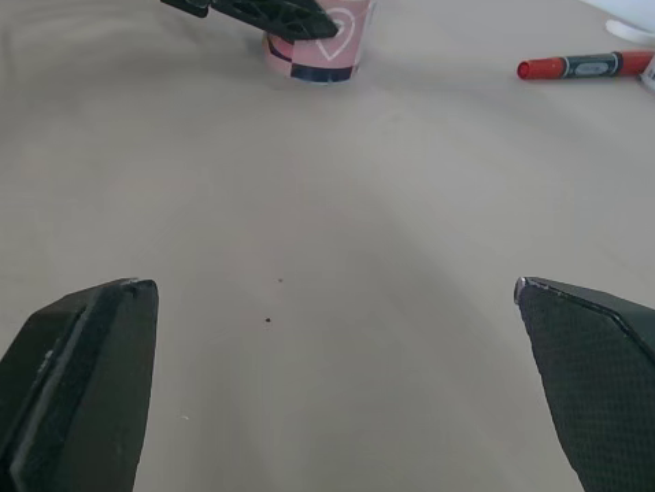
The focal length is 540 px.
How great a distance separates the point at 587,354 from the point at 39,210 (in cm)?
19.5

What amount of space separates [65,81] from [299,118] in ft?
0.42

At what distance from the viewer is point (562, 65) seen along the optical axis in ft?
1.31

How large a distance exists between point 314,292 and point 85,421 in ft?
0.46

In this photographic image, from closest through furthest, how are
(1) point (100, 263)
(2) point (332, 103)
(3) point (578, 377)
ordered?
(3) point (578, 377), (1) point (100, 263), (2) point (332, 103)

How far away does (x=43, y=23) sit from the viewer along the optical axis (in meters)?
0.33

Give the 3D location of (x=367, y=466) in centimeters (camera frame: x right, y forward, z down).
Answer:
(1.1, 15.0, 6.2)

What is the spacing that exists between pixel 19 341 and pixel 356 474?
0.355 ft

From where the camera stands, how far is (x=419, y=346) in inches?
7.48

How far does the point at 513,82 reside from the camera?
39.4 centimetres

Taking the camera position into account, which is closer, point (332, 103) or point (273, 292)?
point (273, 292)

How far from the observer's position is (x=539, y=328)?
0.322 feet

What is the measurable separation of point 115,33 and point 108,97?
8.5 centimetres

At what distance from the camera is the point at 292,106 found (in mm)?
308

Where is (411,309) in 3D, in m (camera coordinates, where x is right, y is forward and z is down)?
(0.032, 0.205, 0.024)

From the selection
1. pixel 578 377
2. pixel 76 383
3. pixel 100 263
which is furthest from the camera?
pixel 100 263

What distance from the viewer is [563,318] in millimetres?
89

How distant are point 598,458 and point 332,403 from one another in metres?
0.09

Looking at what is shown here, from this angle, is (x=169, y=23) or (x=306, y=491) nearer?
(x=306, y=491)

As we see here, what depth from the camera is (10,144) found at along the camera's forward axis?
228mm

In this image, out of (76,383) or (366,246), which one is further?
(366,246)

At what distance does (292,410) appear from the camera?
0.16 meters

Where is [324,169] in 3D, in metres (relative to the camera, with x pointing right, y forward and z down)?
(-0.002, 0.265, -0.038)
